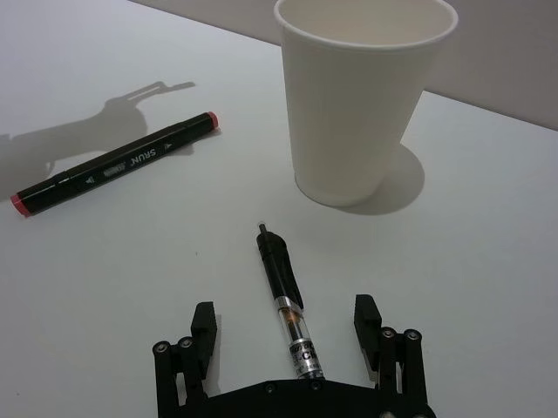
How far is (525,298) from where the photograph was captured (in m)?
0.194

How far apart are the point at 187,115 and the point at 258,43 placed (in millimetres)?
157

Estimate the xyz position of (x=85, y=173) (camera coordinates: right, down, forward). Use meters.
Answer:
(-0.134, -0.025, 0.238)

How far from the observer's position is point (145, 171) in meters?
0.261

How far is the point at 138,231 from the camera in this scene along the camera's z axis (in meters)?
0.225

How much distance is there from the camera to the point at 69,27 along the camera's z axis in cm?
43.3

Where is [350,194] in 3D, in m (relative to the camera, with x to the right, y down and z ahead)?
(0.049, -0.010, 0.229)

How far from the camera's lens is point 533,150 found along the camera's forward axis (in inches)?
10.77

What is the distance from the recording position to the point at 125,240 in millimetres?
220

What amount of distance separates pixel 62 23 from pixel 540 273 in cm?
56.6

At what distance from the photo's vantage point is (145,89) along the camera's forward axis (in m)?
0.341

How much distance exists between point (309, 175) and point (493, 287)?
0.128 m

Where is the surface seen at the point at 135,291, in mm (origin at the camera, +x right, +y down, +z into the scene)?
(-82, 47, 197)

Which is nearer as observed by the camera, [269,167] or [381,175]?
[381,175]

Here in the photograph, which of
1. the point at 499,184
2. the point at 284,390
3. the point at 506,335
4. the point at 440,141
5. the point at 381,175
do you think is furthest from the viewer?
the point at 440,141

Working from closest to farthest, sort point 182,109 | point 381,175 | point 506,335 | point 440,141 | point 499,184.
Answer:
point 506,335 < point 381,175 < point 499,184 < point 440,141 < point 182,109

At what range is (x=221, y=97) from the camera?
1.088ft

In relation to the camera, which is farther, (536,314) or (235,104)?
(235,104)

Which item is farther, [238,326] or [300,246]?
[300,246]

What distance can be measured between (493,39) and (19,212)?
0.374 m

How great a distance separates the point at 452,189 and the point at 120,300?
0.765ft

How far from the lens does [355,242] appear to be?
0.222m

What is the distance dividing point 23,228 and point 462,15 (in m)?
0.364
